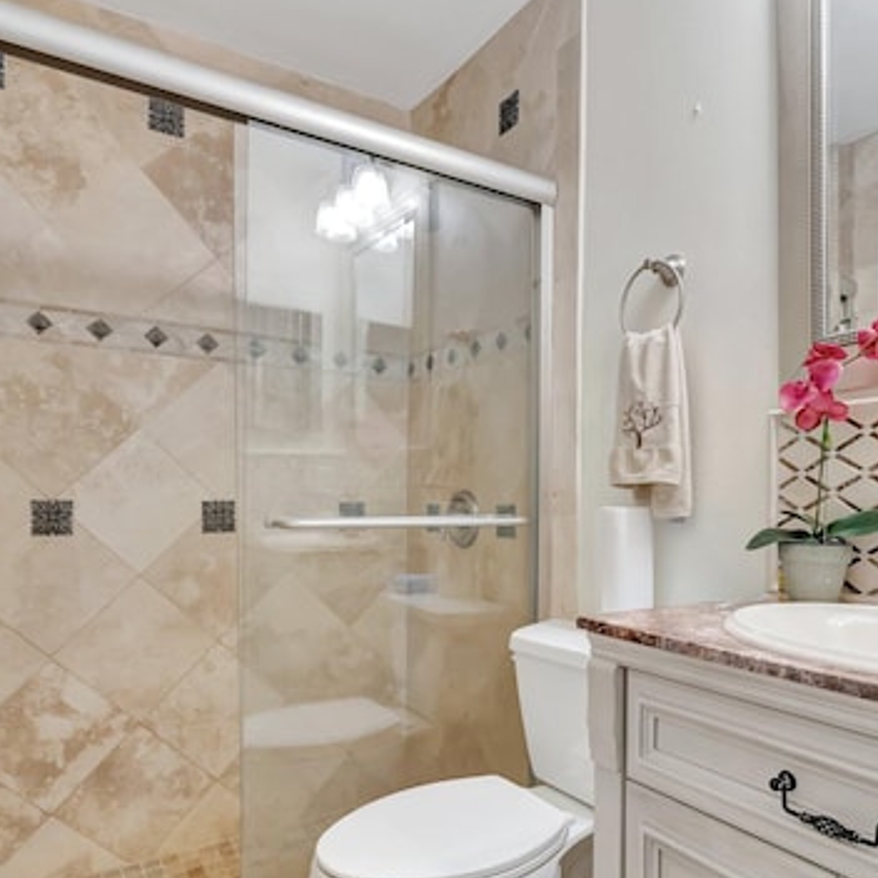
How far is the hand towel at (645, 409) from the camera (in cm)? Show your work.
Opposite edges: (658, 326), (658, 518)
Real span ≈ 38.9 cm
Span in the image = 518 − 326 = 192 px
Focal length ≈ 710 px
Depth = focal length × real span / span in the image = 710 × 38.9 / 192 = 143.8 cm
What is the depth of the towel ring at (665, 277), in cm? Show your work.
Opposite edges: (671, 254), (671, 326)
Real span ≈ 15.2 cm
Span in the image = 326 − 254 = 72 px
Depth = focal length × real span / span in the image = 710 × 15.2 / 72 = 149.9 cm
